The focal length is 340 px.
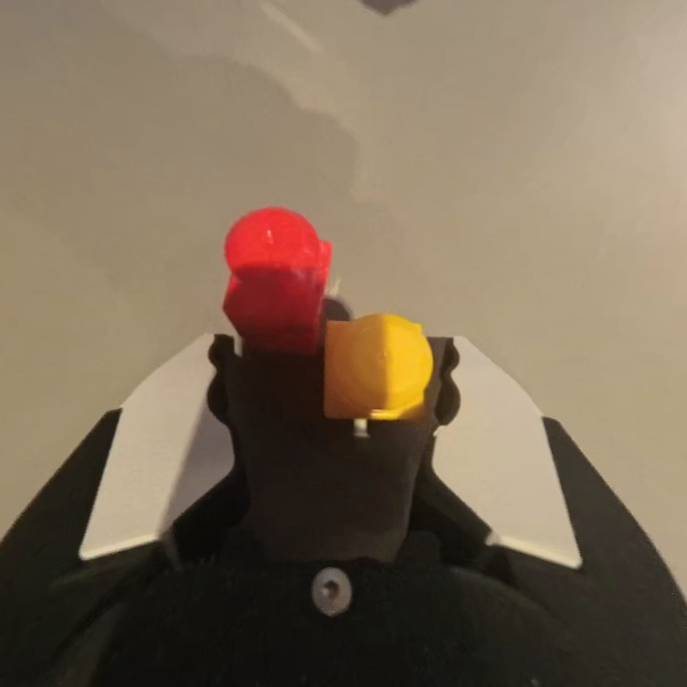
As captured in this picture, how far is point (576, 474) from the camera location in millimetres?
72

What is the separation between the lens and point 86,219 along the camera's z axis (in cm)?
15.2

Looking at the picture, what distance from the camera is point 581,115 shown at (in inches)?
7.05

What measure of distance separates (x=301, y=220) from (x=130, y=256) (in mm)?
101

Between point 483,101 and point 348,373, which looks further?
point 483,101

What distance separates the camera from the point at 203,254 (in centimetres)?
15.2

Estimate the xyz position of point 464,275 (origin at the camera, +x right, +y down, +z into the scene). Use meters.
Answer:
(0.054, -0.030, 0.157)

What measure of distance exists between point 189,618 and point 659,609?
70 mm

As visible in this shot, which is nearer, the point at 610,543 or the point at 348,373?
the point at 610,543

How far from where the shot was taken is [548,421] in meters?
0.086

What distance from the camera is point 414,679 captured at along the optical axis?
40mm

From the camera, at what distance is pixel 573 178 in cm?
17.1

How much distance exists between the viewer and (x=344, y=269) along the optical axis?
0.154 m

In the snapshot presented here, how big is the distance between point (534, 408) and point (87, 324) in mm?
171

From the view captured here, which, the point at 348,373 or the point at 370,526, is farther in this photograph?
the point at 370,526

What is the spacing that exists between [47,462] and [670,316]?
27.3 cm

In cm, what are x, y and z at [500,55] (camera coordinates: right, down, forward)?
(8.1, -14.9, 18.5)

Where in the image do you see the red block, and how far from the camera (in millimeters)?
(276, 295), 96 millimeters
